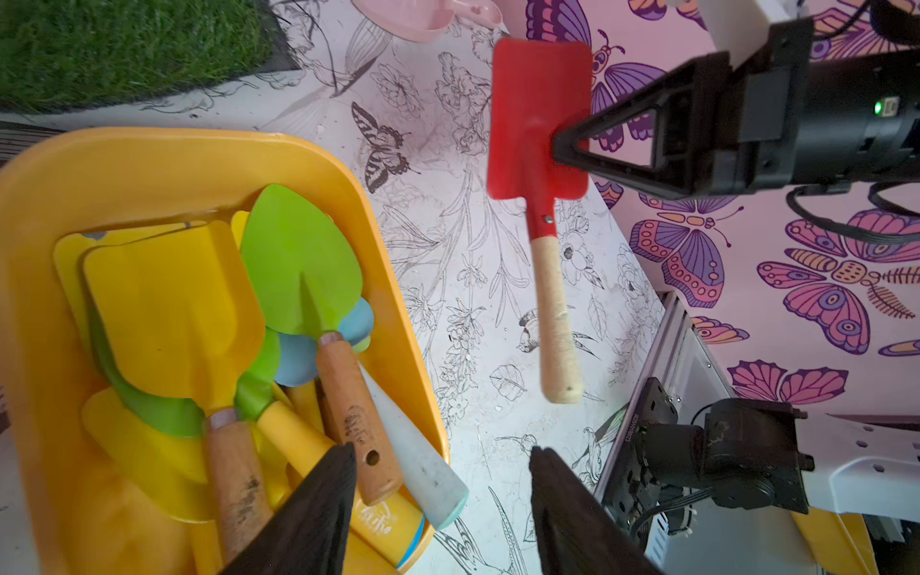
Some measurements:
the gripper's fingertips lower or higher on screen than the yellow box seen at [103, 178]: lower
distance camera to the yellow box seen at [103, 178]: 0.161m
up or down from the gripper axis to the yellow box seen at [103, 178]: up
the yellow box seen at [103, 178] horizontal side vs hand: left
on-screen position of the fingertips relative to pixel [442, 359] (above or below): below
